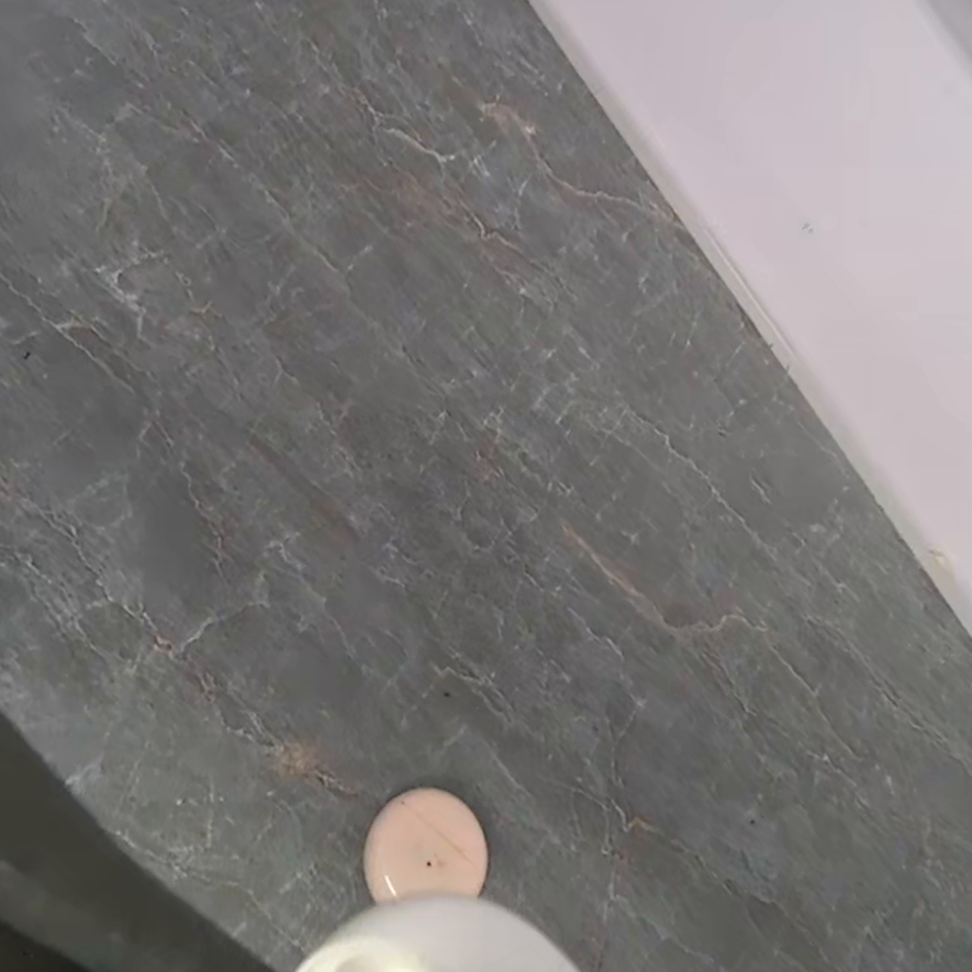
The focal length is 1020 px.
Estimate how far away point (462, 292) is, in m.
0.526
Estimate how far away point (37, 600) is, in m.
0.389
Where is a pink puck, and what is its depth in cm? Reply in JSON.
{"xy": [427, 856], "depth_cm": 39.5}
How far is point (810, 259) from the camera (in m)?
0.594
